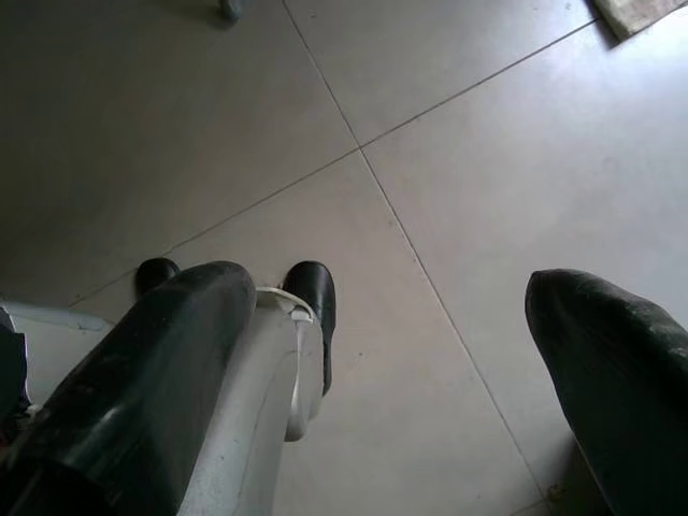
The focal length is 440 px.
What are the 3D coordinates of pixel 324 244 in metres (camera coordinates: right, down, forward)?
(-0.029, -0.013, 0.636)

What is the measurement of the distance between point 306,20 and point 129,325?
2.060 feet

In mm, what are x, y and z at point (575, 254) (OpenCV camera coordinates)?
(337, 1, 629)

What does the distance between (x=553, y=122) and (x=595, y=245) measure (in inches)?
7.42

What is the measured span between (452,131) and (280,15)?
289mm

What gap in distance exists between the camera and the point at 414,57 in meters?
0.609

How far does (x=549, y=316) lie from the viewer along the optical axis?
9.1cm

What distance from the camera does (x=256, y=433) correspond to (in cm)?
16.0

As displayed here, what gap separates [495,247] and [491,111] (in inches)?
7.69

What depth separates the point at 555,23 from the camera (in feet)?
1.995

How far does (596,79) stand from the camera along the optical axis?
2.012ft

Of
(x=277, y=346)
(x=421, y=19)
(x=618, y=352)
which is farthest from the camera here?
(x=421, y=19)

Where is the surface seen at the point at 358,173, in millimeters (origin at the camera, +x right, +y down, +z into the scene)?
(21, -115, 627)

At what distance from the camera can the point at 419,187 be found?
0.627m

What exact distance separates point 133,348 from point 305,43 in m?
0.623

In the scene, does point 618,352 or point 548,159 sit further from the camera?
point 548,159

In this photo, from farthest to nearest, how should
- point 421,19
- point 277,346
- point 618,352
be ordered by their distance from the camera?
point 421,19, point 277,346, point 618,352

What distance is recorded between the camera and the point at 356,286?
638 millimetres

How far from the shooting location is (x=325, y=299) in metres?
0.607

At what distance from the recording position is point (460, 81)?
2.014 feet

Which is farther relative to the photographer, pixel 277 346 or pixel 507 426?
pixel 507 426

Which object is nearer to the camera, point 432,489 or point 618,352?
point 618,352

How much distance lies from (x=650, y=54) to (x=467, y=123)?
0.273 m
